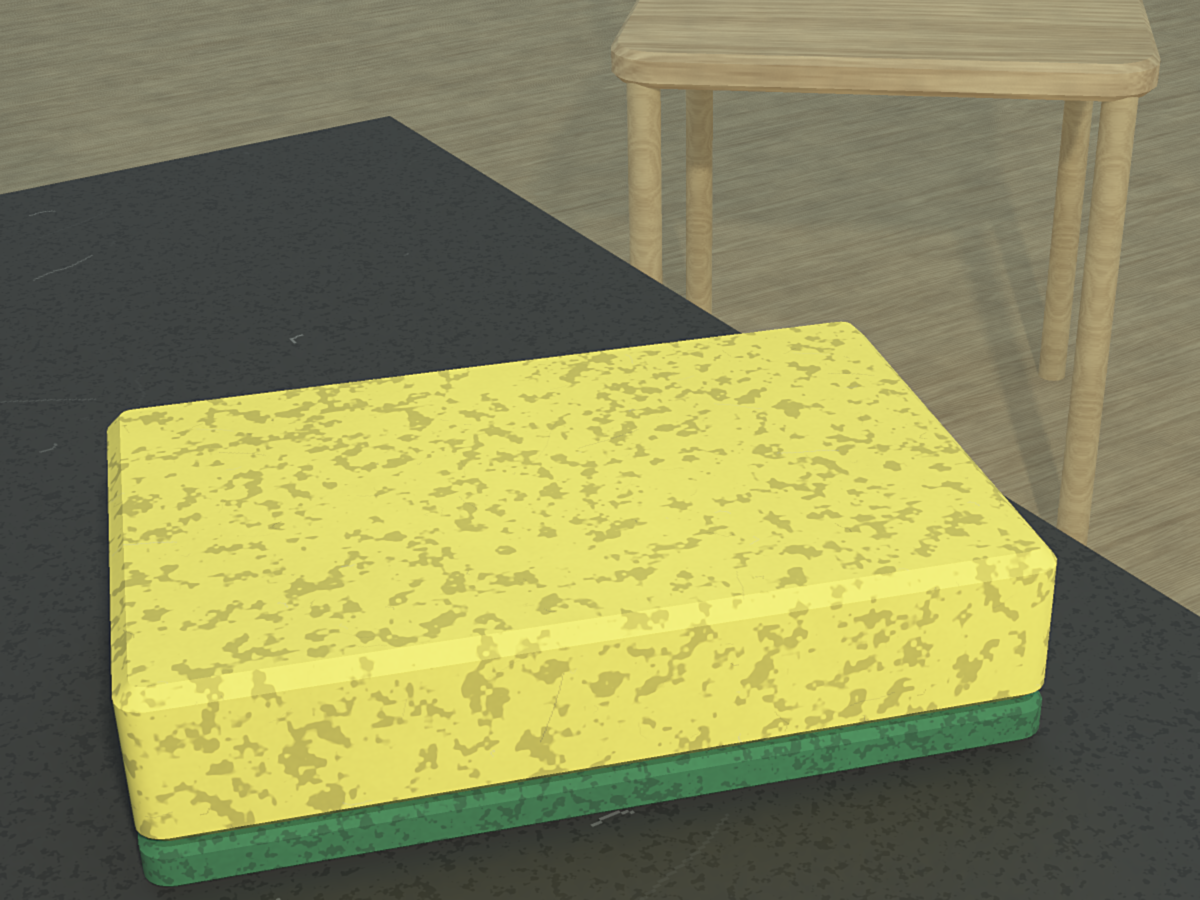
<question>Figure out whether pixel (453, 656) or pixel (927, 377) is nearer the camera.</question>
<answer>Pixel (453, 656)</answer>
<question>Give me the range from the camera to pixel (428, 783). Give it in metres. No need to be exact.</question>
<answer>0.2m</answer>
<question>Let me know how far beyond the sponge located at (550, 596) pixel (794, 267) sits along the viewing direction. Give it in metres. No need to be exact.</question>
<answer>2.1m</answer>
